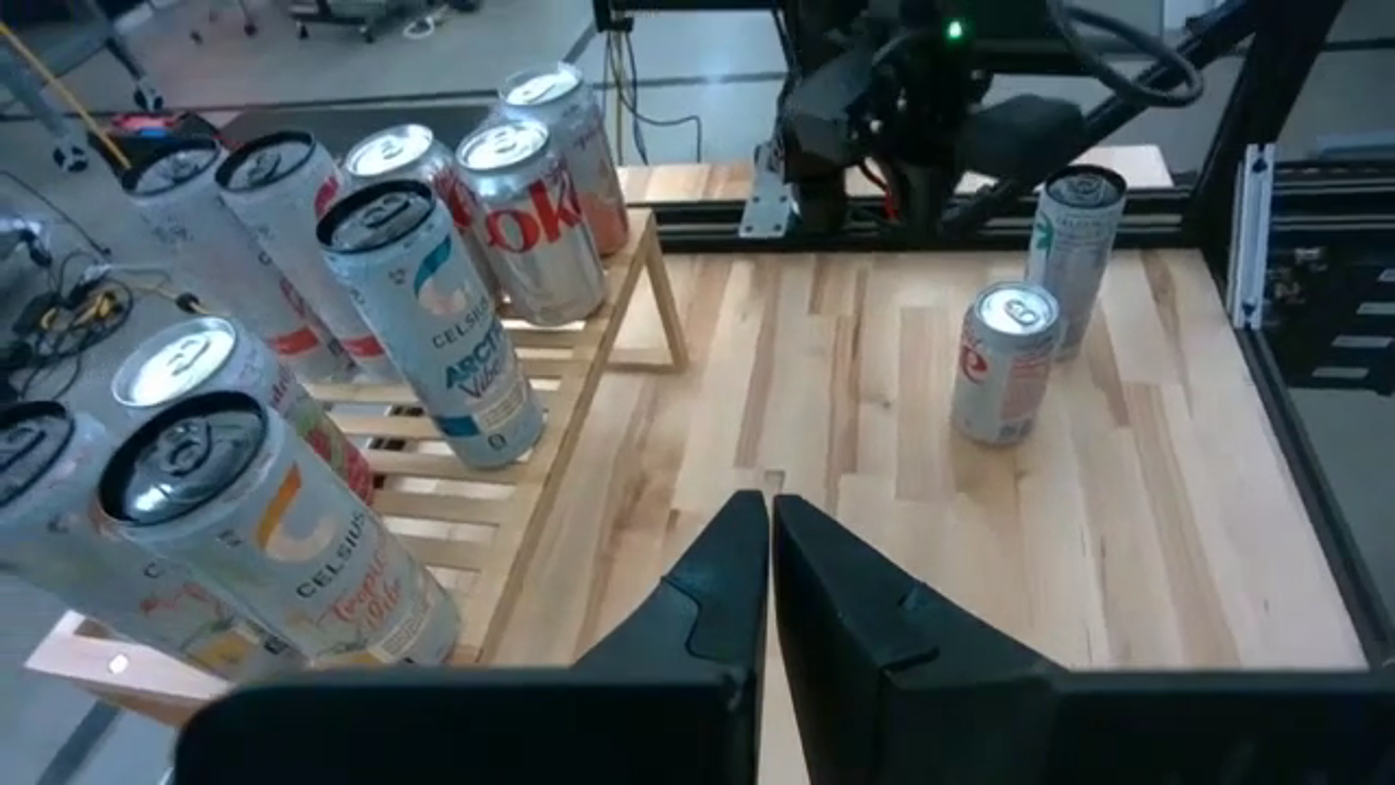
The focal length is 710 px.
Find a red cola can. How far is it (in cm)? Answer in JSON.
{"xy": [530, 225], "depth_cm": 41.0}
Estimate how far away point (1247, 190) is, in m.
0.587
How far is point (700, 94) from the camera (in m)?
2.726
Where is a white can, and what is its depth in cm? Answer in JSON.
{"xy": [221, 493], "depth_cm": 21.8}
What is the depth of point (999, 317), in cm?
48.2
